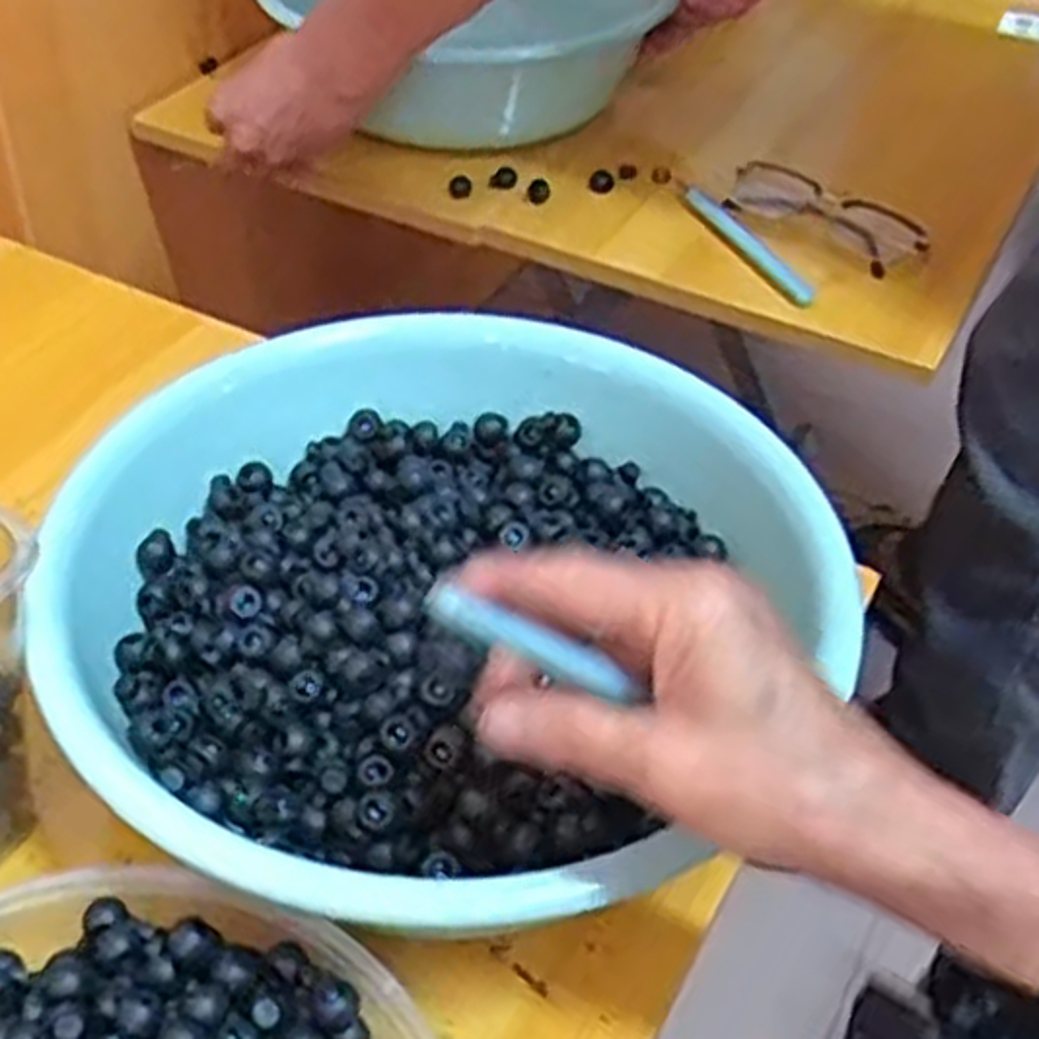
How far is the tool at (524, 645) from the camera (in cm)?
34.8
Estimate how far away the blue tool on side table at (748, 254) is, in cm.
81.8
